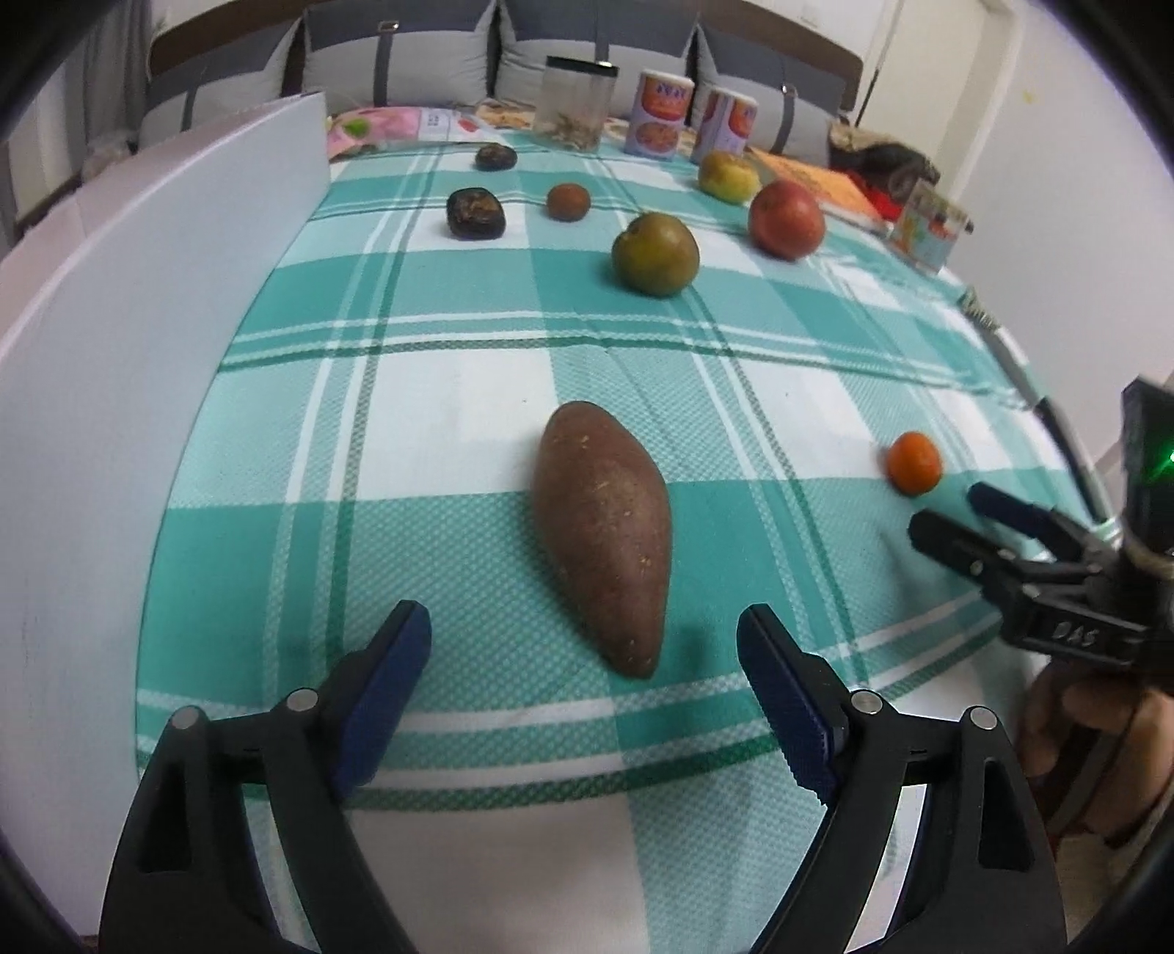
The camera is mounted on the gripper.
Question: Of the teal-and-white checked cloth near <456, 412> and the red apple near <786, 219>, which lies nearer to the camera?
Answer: It's the teal-and-white checked cloth.

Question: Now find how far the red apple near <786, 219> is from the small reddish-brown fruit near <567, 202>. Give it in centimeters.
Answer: Looks like 16.9 centimeters.

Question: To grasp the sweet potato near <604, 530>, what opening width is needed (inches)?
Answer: About 1.5 inches, judging by the image.

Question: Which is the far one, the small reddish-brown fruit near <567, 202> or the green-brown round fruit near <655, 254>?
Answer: The small reddish-brown fruit.

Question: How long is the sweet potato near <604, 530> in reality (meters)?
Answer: My estimate is 0.078 meters.

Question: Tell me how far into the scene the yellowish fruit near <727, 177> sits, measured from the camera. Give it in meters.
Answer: Depth: 0.360 meters.

